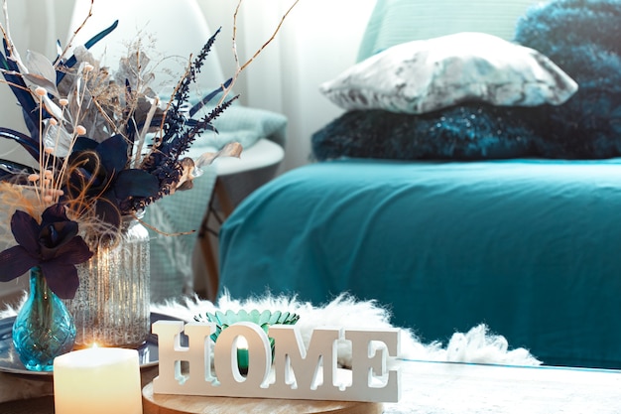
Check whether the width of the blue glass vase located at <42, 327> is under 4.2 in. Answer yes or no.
Yes.
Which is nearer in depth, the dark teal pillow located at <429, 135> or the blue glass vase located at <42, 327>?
blue glass vase
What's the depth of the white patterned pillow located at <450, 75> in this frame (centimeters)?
267.4
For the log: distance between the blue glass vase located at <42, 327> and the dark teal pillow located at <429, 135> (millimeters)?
1336
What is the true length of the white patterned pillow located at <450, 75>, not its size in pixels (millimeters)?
488
